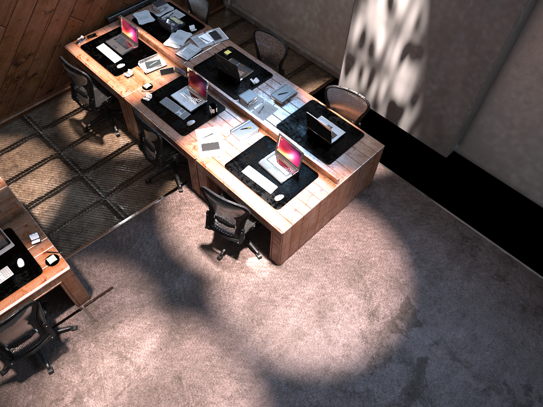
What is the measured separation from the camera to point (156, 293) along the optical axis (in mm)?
5155

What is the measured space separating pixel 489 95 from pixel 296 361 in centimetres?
384

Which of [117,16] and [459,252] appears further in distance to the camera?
[117,16]

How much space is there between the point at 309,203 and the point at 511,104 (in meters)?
2.71

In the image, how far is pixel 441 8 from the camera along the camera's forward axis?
507 centimetres

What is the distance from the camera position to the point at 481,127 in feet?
19.6

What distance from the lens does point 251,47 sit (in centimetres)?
764

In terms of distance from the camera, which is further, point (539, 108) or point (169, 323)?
point (539, 108)

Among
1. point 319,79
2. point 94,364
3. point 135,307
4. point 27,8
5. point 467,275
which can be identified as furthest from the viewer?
point 319,79

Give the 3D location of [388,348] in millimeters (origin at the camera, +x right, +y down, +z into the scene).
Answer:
(1224, 1512, 4901)

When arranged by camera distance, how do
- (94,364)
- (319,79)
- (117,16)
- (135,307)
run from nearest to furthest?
(94,364), (135,307), (117,16), (319,79)

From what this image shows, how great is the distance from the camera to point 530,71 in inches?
202

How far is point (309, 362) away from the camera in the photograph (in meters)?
4.78

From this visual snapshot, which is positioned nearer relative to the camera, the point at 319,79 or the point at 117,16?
the point at 117,16

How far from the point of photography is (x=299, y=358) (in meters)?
4.80

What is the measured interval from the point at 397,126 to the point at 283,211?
274cm

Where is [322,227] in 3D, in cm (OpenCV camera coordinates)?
(62, 29, 571)

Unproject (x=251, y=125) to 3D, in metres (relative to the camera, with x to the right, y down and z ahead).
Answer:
(-0.24, -0.93, 5.56)

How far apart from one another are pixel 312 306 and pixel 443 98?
2.97m

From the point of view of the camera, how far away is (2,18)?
5672mm

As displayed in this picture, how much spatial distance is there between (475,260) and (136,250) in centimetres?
397

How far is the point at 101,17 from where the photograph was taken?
6.63m

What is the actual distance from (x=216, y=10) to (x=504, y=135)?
16.8 feet
